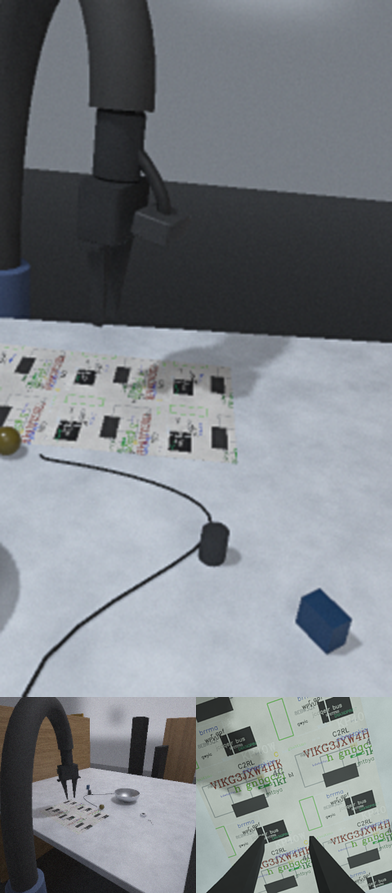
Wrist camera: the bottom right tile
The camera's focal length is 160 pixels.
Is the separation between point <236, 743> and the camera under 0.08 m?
No
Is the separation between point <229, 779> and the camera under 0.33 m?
Yes
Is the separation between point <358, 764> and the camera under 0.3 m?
Yes
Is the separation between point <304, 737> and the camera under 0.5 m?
Yes
